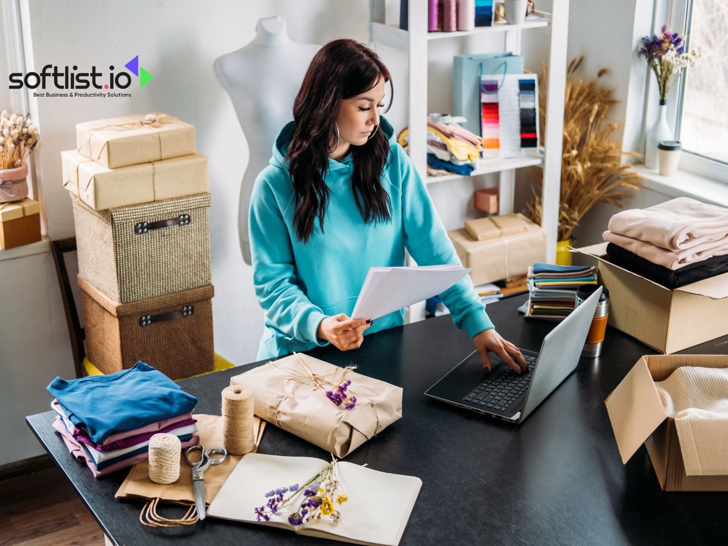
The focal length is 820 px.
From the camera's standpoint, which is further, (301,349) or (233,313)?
(233,313)

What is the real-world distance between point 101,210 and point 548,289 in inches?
55.4

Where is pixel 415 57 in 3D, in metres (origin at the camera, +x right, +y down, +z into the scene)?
(0.19, -0.82, 3.10)

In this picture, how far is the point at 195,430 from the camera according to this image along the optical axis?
5.14 feet

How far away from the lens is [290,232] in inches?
83.0

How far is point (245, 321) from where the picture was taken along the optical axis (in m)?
3.45

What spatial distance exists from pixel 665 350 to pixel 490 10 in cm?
180

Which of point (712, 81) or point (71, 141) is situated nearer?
point (71, 141)

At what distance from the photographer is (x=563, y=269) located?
86.0 inches

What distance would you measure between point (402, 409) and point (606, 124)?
250 centimetres

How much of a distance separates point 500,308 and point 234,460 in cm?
99

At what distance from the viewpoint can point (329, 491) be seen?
4.69 feet

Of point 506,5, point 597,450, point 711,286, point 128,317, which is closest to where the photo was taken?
point 597,450

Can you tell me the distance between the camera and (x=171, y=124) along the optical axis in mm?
2748

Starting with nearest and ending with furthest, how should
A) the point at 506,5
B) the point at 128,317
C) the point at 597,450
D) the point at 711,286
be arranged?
1. the point at 597,450
2. the point at 711,286
3. the point at 128,317
4. the point at 506,5

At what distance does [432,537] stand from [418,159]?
6.87 ft

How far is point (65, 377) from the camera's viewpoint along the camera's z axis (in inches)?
123

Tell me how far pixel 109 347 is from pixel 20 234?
1.68 ft

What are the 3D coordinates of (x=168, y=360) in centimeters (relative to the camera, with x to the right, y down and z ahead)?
(-68, 31, 286)

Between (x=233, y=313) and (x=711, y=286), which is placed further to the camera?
(x=233, y=313)

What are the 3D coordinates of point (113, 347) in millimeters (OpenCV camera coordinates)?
(-847, 252, 2754)

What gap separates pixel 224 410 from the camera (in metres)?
1.54

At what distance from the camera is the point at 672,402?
1648 millimetres
